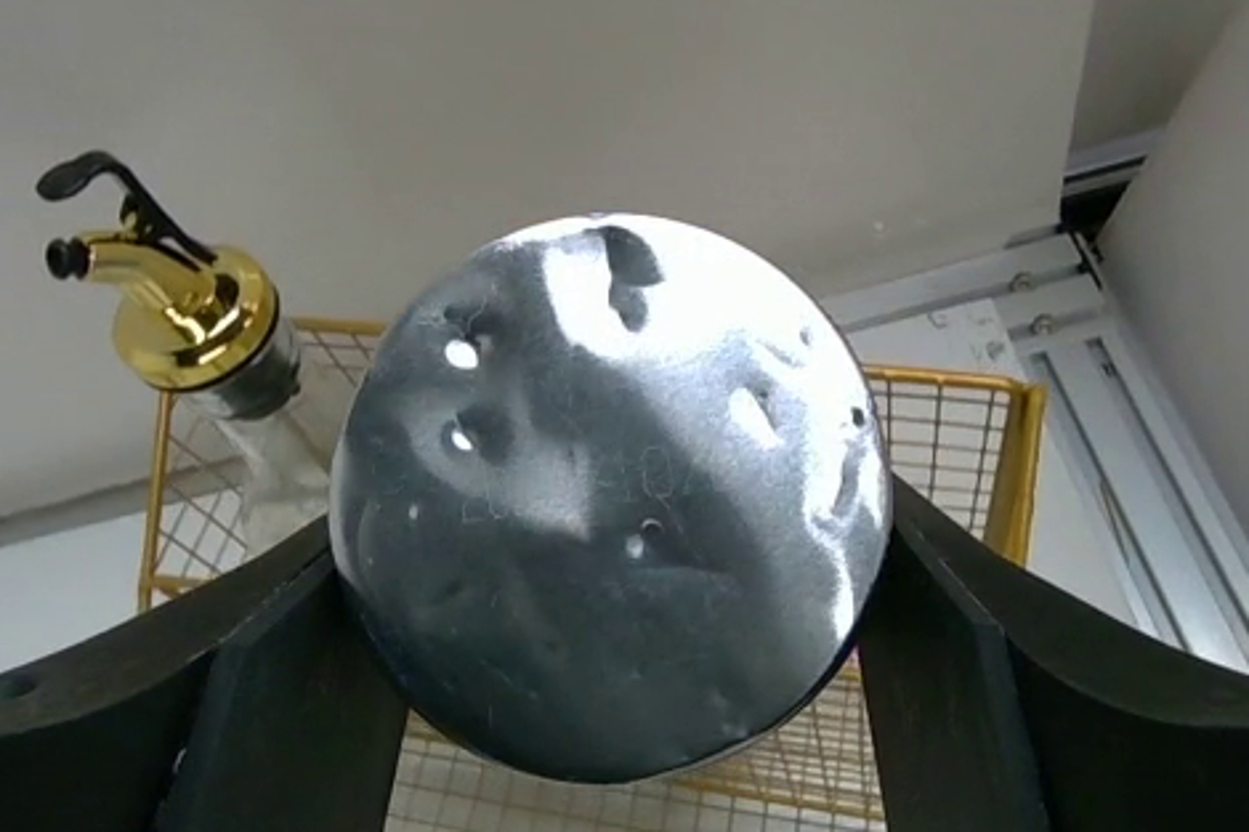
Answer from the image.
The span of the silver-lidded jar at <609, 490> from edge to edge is 0.055 m.
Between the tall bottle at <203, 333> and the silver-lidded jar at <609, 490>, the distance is 0.159 m.
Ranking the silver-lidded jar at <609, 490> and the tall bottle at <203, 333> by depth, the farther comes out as the tall bottle.
